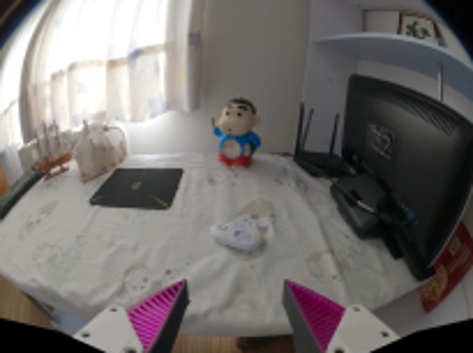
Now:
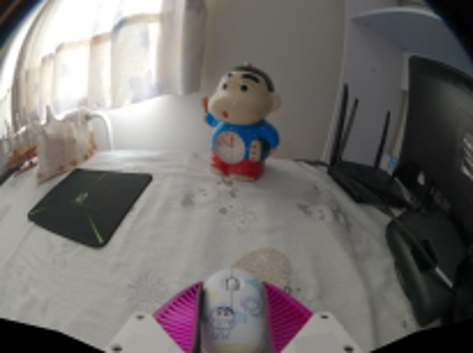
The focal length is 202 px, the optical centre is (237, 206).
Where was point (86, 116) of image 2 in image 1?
[104, 128]
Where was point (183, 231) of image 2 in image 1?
[214, 195]
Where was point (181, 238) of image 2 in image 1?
[214, 198]
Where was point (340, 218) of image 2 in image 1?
[300, 184]
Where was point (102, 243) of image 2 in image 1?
[167, 206]
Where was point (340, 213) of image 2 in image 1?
[301, 182]
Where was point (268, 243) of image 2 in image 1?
[260, 197]
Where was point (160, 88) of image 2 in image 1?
[168, 105]
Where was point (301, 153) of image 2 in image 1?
[276, 148]
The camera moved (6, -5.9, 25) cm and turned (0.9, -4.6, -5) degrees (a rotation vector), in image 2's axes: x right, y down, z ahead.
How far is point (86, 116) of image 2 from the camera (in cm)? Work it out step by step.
In image 1: (104, 128)
Lens distortion: too large to triangulate
Estimated depth ≈ 57.5 cm
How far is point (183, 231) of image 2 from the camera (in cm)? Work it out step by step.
In image 1: (214, 195)
Lens distortion: small
Corrected for the turn = (214, 195) rotated by (-0.9, 4.6, 5) degrees = (231, 197)
Parallax in x = 231 - 183 = 48 px
Pixels from centre = 231 - 237 = -6 px
Depth = (focal length * move right - pixels from centre * move ahead) / parallax = (202 * 6 - (-6) * 25) / 48 = (1212 - (-150)) / 48 = 1362 / 48 = 28.4 cm
